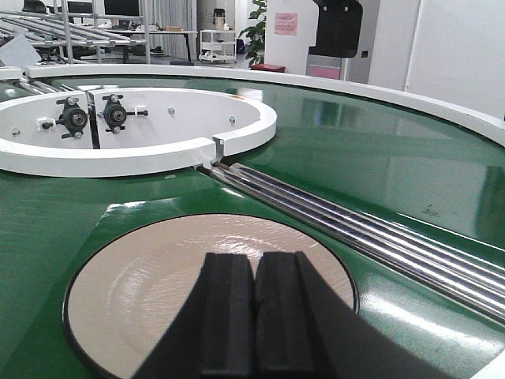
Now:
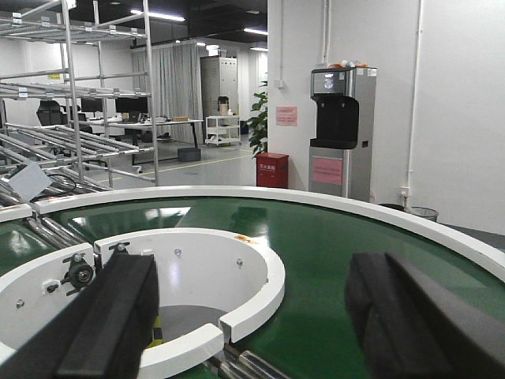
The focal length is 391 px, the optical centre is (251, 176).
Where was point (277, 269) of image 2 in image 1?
[269, 114]
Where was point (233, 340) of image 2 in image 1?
[226, 154]
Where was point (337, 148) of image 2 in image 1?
[336, 56]
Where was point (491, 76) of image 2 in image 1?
out of view
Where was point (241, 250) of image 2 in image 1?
[234, 107]
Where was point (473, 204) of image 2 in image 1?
hidden
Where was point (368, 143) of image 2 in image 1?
[367, 53]
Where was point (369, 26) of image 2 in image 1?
out of view
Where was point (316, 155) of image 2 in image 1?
[314, 63]
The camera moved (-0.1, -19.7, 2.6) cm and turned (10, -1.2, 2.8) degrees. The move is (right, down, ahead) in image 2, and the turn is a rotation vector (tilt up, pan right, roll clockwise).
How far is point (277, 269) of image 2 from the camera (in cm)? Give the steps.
Same point in image 1: (269, 114)
Lens distortion: small
Corrected for the turn = (269, 114) rotated by (-10, 1.2, -2.8) degrees = (276, 182)
Parallax in y = 182 - 269 = -87 px
Pixels from centre = 182 - 176 = 6 px
Depth = (focal length · move down - pixels from centre · move ahead) / parallax = (391 · (-19.7) - 6 · 2.6) / (-87) = (-7702.7 - 15.6) / (-87) = -7718.3 / (-87) = 88.7 cm
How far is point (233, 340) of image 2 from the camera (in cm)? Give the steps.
Same point in image 1: (226, 154)
Lens distortion: small
Corrected for the turn = (226, 154) rotated by (-10, 1.2, -2.8) degrees = (235, 224)
Parallax in y = 224 - 340 = -116 px
Pixels from centre = 224 - 176 = 48 px
Depth = (focal length · move down - pixels from centre · move ahead) / parallax = (391 · (-19.7) - 48 · 2.6) / (-116) = (-7702.7 - 124.8) / (-116) = -7827.5 / (-116) = 67.5 cm
